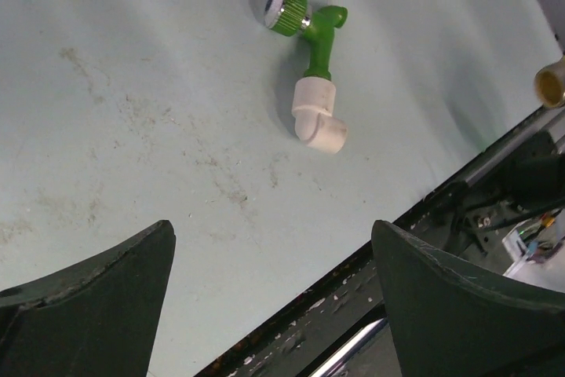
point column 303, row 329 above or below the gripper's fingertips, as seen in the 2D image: below
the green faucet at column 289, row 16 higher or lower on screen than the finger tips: higher
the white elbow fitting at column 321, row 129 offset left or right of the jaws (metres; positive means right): +0.04
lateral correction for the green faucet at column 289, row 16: right
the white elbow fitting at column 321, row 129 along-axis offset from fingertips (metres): 0.14
